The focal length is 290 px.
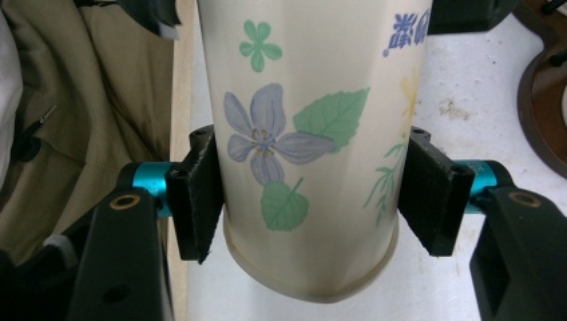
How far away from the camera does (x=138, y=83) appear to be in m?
0.301

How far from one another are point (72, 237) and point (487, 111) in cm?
23.3

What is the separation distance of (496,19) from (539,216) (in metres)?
0.046

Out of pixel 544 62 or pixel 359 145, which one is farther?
pixel 544 62

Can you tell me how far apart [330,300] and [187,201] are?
56mm

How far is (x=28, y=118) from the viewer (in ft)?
0.753

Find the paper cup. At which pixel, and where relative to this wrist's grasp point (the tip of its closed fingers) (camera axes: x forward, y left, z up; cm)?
(308,134), offset (-4.4, 0.3, 1.5)

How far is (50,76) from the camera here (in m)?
0.249

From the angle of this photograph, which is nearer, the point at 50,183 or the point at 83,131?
the point at 50,183

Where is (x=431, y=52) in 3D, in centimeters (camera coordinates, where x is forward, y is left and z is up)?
(20.2, -10.4, 7.6)

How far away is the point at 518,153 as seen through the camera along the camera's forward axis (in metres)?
0.191

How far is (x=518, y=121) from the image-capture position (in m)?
0.195

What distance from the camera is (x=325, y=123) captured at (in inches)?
2.65

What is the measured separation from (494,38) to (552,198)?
116 mm

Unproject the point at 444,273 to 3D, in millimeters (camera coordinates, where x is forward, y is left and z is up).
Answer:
(176, -99, -69)

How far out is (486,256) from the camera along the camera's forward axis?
0.233 ft

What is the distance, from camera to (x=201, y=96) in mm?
192

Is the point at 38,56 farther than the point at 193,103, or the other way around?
the point at 38,56
